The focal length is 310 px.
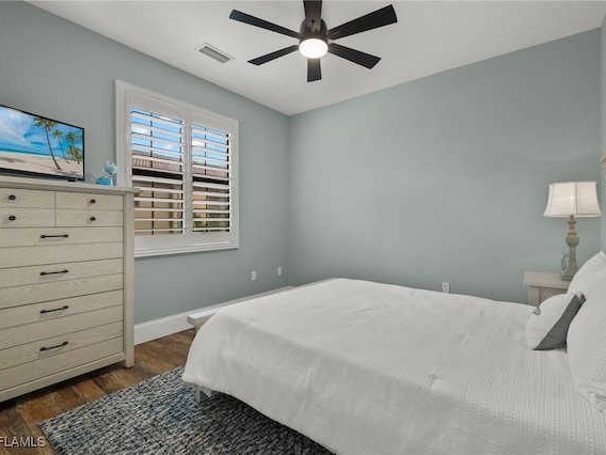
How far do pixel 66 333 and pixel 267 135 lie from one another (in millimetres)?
3093

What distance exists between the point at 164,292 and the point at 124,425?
152 centimetres

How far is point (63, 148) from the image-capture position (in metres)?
2.33

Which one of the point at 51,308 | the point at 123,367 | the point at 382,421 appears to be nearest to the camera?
the point at 382,421

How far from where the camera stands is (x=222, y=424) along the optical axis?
1.71 metres

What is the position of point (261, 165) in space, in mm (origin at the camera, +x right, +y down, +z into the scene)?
(-546, -843, 4148)

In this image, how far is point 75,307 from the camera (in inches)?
84.2

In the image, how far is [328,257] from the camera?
13.5 ft

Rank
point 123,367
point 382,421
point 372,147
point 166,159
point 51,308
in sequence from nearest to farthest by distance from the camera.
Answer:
point 382,421, point 51,308, point 123,367, point 166,159, point 372,147

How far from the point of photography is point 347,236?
12.9 feet

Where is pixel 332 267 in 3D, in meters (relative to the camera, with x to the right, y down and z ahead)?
(0.40, 0.54, 4.08)

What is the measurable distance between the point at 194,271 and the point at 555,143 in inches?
145

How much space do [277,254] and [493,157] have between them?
114 inches

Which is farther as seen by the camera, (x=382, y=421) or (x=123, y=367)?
(x=123, y=367)

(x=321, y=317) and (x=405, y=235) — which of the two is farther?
(x=405, y=235)

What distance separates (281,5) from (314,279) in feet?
10.3

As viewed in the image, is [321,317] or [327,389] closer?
[327,389]

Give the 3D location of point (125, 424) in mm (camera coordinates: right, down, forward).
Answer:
(-983, 1093, 1734)

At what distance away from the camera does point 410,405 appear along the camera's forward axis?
107 centimetres

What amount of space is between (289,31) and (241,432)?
243 centimetres

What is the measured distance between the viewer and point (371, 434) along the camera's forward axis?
1115 mm

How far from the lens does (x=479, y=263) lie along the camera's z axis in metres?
2.97

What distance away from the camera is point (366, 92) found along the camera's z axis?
3.67 m
